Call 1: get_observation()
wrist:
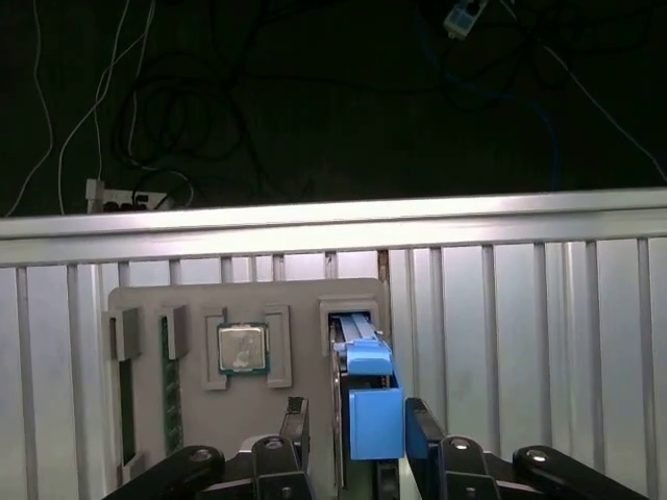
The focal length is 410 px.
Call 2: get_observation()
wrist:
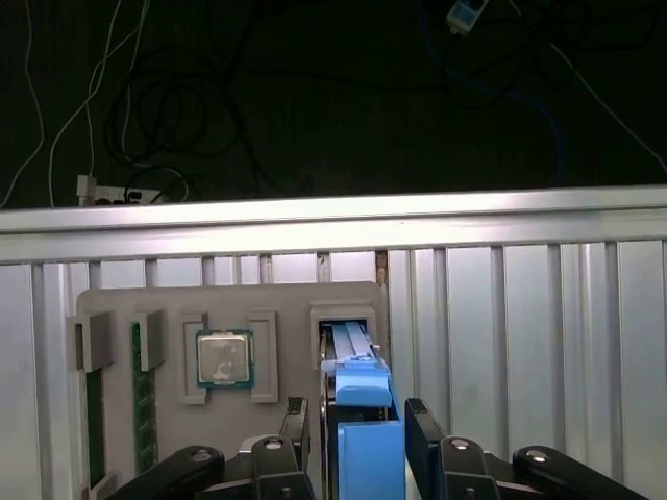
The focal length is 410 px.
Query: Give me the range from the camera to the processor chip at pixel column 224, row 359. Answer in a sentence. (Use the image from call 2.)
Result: The estimated depth of the processor chip at pixel column 224, row 359 from the camera is 10.3 inches.
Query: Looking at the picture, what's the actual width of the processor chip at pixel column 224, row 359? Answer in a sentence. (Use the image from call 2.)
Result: The breadth of the processor chip at pixel column 224, row 359 is about 1.4 inches.
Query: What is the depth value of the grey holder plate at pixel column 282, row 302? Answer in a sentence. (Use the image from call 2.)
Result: From the lens, the grey holder plate at pixel column 282, row 302 is about 10.8 inches away.
